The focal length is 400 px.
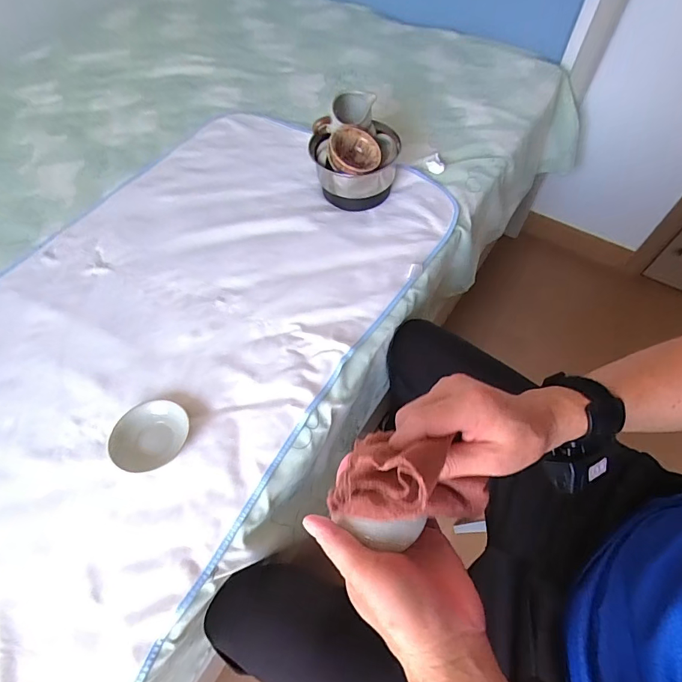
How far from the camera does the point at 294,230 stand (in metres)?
0.735

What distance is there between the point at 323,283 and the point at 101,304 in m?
0.352

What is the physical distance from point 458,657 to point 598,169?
1475 millimetres

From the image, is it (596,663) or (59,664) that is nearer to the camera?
(596,663)

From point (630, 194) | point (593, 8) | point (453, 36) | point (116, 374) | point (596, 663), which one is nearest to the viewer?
point (596, 663)

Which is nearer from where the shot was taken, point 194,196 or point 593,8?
point 194,196

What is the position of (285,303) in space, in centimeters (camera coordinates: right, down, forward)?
(-8.6, -5.9, 65.2)

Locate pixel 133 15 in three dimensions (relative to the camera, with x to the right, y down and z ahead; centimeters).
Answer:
(-56.0, -88.1, 117.5)

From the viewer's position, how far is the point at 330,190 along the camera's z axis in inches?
29.46

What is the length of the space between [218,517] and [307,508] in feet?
0.511

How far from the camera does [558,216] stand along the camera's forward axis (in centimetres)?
137.8

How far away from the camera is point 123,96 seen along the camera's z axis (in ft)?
3.216

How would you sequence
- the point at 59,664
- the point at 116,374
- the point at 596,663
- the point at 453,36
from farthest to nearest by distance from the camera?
the point at 453,36, the point at 116,374, the point at 59,664, the point at 596,663

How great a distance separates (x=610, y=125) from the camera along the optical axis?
1.161m

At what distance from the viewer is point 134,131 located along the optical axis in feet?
3.020

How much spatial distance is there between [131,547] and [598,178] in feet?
5.128

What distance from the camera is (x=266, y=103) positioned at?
0.993m

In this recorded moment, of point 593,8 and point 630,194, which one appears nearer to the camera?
point 593,8

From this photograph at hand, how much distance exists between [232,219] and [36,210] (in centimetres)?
36.8

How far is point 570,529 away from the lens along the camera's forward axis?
39.0 cm

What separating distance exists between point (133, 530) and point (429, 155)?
0.811 metres

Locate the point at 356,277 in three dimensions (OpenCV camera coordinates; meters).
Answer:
(0.027, -0.103, 0.671)

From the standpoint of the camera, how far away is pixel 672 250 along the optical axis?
3.964 ft
